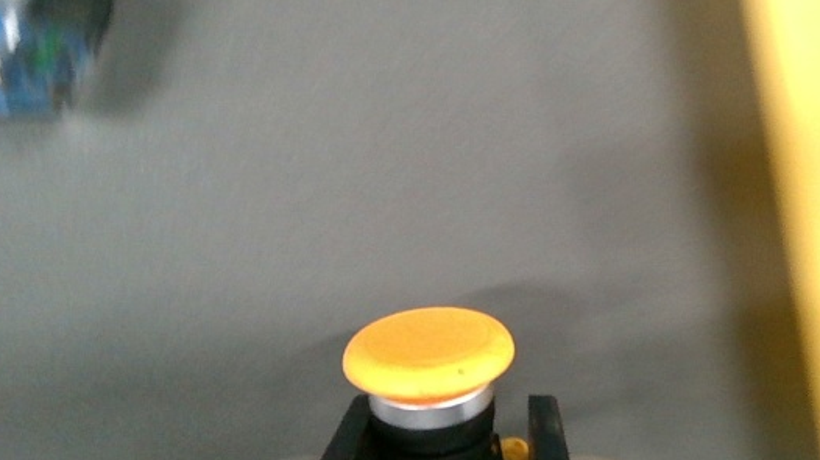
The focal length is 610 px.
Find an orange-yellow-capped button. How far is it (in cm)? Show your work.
Location: (420, 356)
Endpoints: (345, 372), (512, 338)
Apparent span = sqrt((512 - 345)^2 + (372 - 338)^2) = 170 px
True span: about 4.0 cm
Depth = focal length * true span / apparent span = 610 * 4.0 / 170 = 14.4 cm
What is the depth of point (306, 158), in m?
0.177
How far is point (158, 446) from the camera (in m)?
0.189
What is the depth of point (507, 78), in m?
0.179
